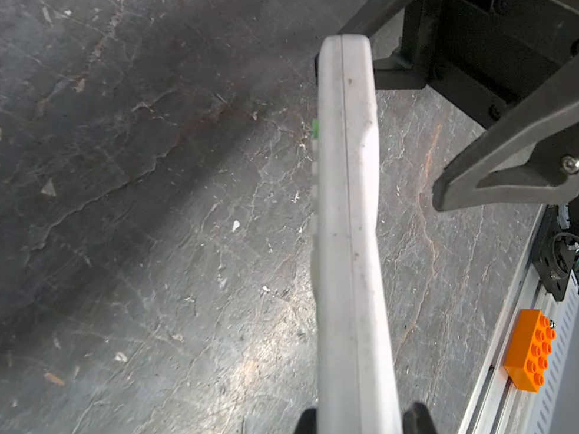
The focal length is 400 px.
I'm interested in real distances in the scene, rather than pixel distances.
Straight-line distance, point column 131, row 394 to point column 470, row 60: 0.209 m.
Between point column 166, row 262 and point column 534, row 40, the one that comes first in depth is point column 534, row 40.
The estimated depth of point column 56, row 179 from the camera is 0.172 m.
